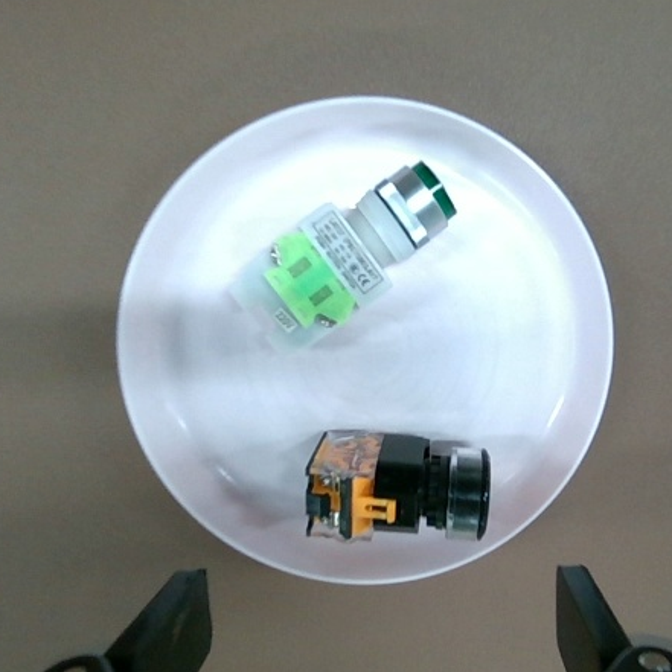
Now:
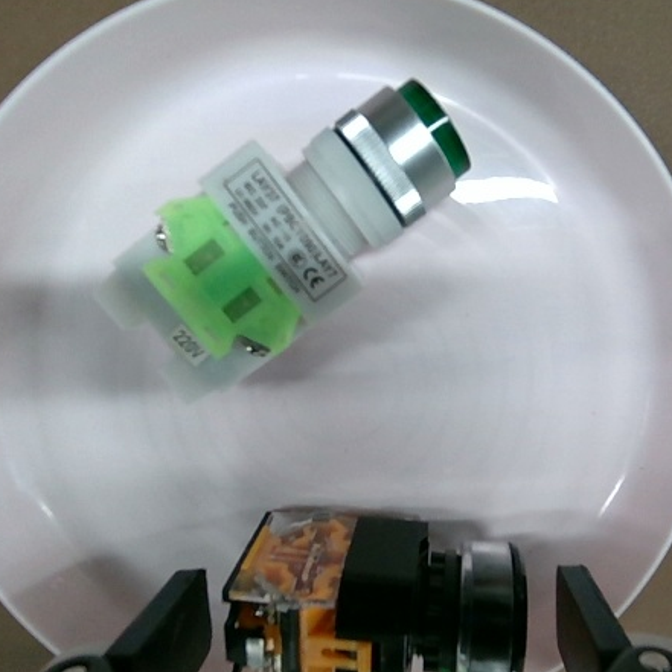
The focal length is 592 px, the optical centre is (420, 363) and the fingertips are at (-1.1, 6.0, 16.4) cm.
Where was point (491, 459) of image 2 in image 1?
[471, 399]
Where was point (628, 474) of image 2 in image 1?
[559, 410]
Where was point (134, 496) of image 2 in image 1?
[238, 421]
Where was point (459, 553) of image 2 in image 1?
[449, 455]
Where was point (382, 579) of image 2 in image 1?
[402, 464]
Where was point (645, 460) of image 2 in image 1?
[570, 401]
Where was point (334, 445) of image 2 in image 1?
[369, 389]
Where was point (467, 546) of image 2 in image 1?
[454, 450]
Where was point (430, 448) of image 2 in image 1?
[431, 391]
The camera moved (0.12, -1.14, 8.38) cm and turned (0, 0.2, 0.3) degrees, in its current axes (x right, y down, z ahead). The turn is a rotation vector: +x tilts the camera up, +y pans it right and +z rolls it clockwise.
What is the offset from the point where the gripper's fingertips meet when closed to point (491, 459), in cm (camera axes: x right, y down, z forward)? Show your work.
Match in image 1: (471, 399)
Lens distortion: small
Corrected for the turn = (471, 399) rotated by (0, -0.2, -0.3) degrees = (469, 399)
Parallax in y = 399 − 459 = -60 px
Pixels from centre = 399 − 363 = 36 px
Depth = (focal length × move down − pixels from centre × move ahead) / parallax = (592 × (-1.14) − 36 × 8.38) / (-60) = (-674.88 − 301.68) / (-60) = -976.56 / (-60) = 16.3 cm
Right of the camera = (x − centre x) × depth / focal length = (491 − 420) × 16.3 / 592 = 2.0 cm
Down from the camera = (y − centre y) × depth / focal length = (459 − 363) × 16.3 / 592 = 2.6 cm
Offset = (right, down, depth) − fingertips = (2.0, 2.6, 16.3) − (-1.1, 6.0, 16.4) = (3.1, -3.4, -0.1) cm
Between the fingers? no
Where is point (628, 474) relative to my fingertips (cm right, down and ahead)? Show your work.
Match in image 1: (559, 410)
Lens distortion: small
Corrected for the turn = (559, 410) rotated by (0, -0.2, -0.3) degrees = (557, 409)
Parallax in x = 557 − 628 = -71 px
Pixels from centre = 557 − 420 = 137 px
Depth = (focal length × move right − pixels from centre × move ahead) / parallax = (592 × 0.12 − 137 × 8.38) / (-71) = (71.04 − 1148.06) / (-71) = -1077.02 / (-71) = 15.2 cm
Right of the camera = (x − centre x) × depth / focal length = (628 − 420) × 15.2 / 592 = 5.3 cm
Down from the camera = (y − centre y) × depth / focal length = (474 − 363) × 15.2 / 592 = 2.8 cm
Offset = (right, down, depth) − fingertips = (5.3, 2.8, 15.2) − (-1.1, 6.0, 16.4) = (6.4, -3.2, -1.2) cm
Between the fingers? no
